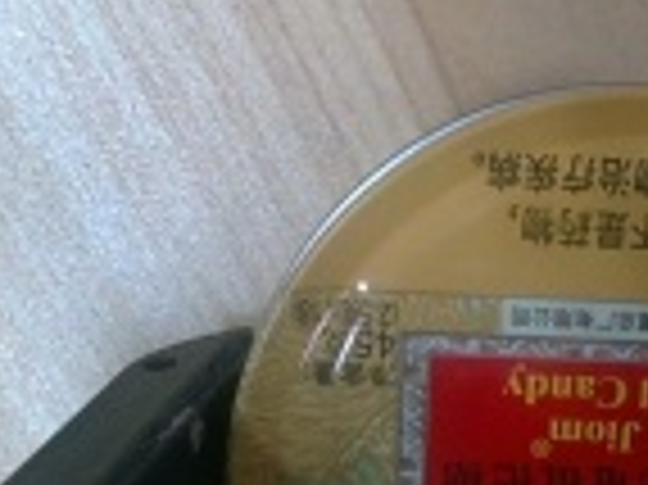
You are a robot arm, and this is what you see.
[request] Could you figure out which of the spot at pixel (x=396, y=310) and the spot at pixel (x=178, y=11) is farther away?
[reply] spot at pixel (x=178, y=11)
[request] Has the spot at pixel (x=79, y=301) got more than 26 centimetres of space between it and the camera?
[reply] Nope.
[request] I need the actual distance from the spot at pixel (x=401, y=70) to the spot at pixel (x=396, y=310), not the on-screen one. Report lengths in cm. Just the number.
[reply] 3.5
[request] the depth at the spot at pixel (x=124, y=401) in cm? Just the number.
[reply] 8.2
